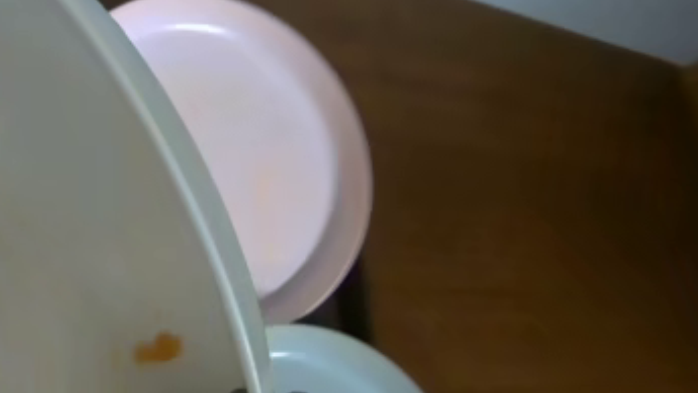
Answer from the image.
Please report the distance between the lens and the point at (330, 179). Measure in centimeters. 39.5
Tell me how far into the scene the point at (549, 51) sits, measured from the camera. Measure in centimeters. 63.7
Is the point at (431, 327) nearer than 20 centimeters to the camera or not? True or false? False
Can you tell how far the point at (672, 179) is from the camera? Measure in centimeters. 66.6
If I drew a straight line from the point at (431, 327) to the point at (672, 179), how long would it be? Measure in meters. 0.363
